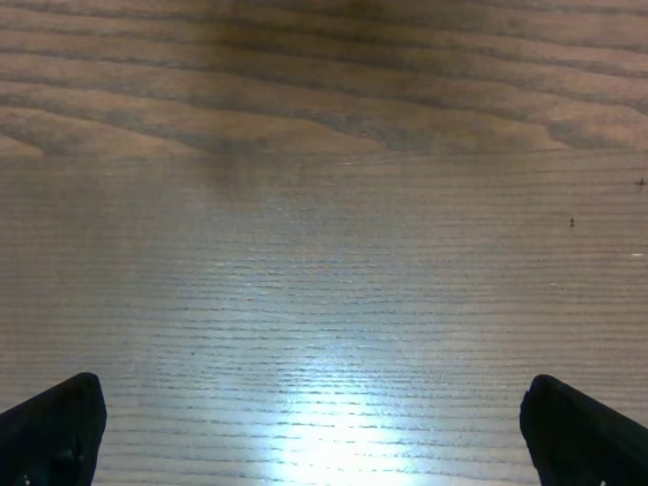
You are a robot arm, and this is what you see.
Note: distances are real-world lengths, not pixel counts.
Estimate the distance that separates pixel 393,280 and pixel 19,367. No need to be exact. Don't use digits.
Nineteen centimetres
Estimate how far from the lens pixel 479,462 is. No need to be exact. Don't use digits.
Twenty-three centimetres
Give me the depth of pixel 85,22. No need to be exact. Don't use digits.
Nineteen centimetres
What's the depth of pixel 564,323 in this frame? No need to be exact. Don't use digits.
Twenty-two centimetres
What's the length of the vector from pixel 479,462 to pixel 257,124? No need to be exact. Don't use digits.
Twenty-one centimetres
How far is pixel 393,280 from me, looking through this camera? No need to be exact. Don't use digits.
Twenty-two centimetres
